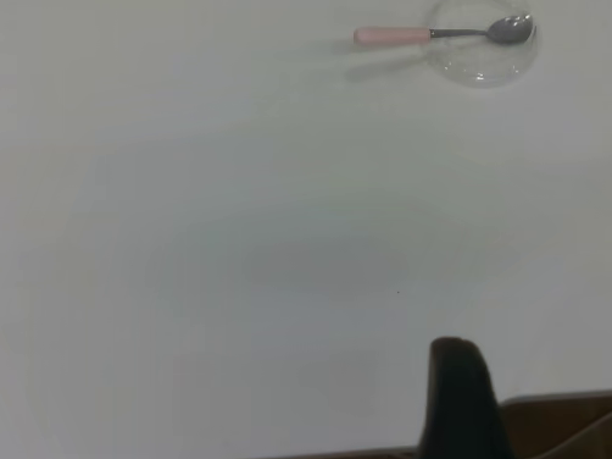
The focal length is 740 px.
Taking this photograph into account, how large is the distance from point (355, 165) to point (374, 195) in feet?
0.092

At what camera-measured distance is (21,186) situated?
539 mm

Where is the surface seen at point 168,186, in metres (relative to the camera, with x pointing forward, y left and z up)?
(0.533, 0.097, 0.031)

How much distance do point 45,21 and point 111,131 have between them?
0.120m

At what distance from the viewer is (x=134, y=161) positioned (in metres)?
0.542

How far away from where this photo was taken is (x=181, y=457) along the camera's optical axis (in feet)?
1.499

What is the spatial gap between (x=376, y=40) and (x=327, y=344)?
0.236 m

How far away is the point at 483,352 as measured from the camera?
0.471 meters

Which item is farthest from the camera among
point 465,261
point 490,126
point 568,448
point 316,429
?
point 568,448

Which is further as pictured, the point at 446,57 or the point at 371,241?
the point at 446,57

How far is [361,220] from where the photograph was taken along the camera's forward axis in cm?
51.4

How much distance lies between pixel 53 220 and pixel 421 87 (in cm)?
28.1

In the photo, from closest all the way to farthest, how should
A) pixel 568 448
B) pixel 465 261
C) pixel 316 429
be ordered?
pixel 316 429, pixel 465 261, pixel 568 448

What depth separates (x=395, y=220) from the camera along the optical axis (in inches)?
20.18

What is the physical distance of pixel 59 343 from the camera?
1.605 feet

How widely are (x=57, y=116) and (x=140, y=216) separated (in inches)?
4.25

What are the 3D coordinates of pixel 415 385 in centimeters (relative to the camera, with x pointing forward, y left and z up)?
(46.6, -6.8, -9.7)

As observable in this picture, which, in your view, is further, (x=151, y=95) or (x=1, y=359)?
(x=151, y=95)

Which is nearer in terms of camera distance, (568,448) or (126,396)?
(126,396)

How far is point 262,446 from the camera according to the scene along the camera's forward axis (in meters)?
0.456

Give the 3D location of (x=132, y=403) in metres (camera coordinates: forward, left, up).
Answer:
(0.471, 0.107, -0.108)

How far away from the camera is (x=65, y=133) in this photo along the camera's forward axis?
21.87 inches

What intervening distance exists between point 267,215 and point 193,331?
0.094m
